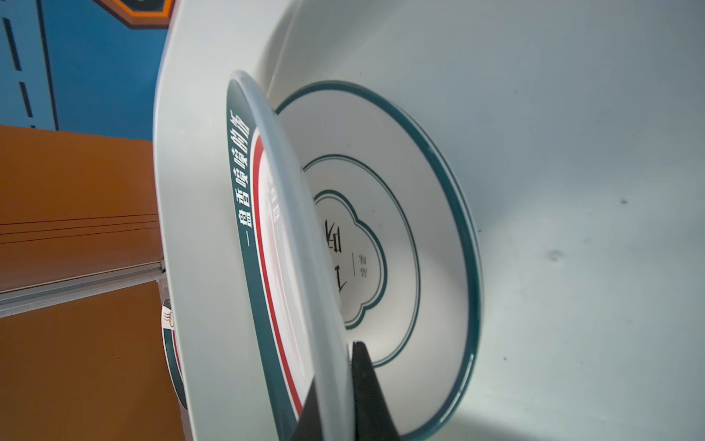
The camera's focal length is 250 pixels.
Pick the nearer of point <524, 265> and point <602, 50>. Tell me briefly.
Point <602, 50> is the nearer one.

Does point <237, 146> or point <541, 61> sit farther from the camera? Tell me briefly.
My answer is point <237, 146>.

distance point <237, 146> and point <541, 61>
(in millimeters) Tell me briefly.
It comes to 174 millimeters.

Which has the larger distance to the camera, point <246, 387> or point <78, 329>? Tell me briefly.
The more distant is point <78, 329>.

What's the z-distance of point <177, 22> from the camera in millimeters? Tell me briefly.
132 millimeters or so.

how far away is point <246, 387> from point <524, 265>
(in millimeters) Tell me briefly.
I get 223 millimeters.

